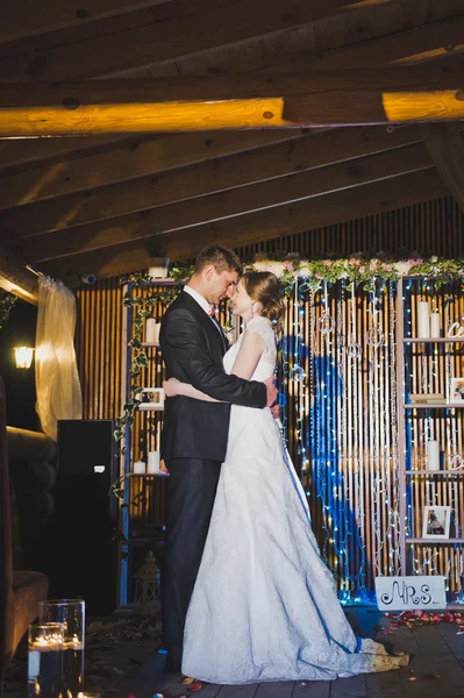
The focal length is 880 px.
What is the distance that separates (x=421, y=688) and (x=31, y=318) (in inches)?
204

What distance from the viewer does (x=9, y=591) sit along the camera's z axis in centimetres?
278

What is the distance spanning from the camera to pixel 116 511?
7.20m

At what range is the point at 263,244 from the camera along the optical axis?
8.23 m

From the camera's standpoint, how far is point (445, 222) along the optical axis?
8.08 m

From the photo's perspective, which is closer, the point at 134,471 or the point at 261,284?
the point at 261,284

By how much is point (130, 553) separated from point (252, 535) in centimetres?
387

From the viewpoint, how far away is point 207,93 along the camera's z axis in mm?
4566

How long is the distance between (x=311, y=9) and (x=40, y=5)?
1515 millimetres

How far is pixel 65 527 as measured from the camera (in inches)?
255

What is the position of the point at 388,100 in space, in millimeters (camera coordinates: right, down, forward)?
(812, -1283, 4559)

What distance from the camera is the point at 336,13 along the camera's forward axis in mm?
4945

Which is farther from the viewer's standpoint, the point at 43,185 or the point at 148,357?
the point at 148,357

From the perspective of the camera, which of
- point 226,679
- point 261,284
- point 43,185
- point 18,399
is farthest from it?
point 18,399

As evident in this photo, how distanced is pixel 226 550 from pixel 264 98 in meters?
2.30

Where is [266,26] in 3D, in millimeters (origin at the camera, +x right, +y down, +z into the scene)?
(192, -1775, 4852)

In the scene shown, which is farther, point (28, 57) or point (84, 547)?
point (84, 547)

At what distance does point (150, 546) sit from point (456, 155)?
12.5 feet

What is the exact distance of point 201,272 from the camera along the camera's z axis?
4.18 metres

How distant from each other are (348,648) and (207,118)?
106 inches

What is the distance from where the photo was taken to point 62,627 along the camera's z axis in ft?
7.66

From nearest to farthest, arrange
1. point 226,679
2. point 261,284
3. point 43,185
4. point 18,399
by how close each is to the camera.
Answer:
point 226,679 < point 261,284 < point 43,185 < point 18,399

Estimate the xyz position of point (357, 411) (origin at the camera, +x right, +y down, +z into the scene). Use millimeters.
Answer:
(1106, 548, 7766)
